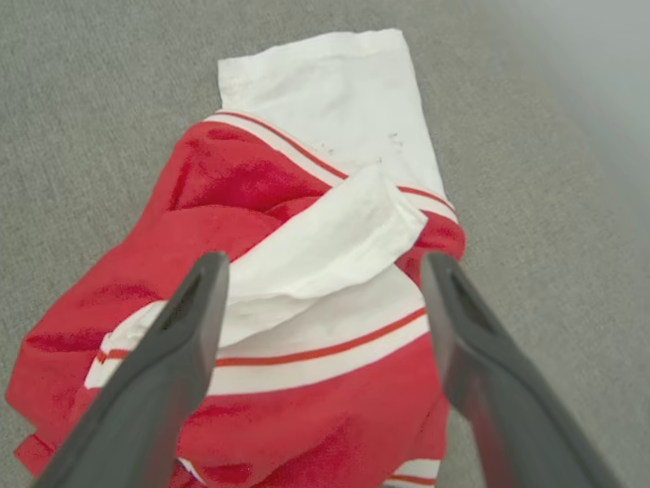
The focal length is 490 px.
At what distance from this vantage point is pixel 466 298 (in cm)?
9.0

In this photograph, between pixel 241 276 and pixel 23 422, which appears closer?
pixel 241 276

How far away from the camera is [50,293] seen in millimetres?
231

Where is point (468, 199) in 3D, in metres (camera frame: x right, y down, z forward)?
(0.088, -0.028, 0.298)

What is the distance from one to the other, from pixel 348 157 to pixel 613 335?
0.195 m

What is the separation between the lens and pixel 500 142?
0.323 meters

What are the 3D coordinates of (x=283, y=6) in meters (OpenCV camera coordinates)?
(-0.028, -0.156, 0.314)

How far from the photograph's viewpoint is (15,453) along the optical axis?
0.198 meters

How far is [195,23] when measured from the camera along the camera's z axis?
0.962 ft

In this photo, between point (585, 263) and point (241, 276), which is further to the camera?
point (585, 263)

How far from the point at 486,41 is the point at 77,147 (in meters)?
0.293

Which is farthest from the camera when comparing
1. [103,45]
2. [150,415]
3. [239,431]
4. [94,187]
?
[103,45]

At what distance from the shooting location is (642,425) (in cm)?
27.8

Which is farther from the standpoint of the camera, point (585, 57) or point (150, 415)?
point (585, 57)

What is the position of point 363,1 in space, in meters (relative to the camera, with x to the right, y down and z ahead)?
(0.027, -0.170, 0.335)

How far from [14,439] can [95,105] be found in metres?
0.173

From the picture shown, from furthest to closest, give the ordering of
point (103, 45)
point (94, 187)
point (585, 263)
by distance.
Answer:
point (585, 263)
point (103, 45)
point (94, 187)

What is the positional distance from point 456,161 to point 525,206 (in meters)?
0.053

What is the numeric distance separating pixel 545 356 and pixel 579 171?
0.141 m

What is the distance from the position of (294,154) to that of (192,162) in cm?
5.1

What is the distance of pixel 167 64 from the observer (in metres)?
0.279

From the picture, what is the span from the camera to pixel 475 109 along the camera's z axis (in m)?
0.327

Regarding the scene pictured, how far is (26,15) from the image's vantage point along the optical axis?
0.273 m
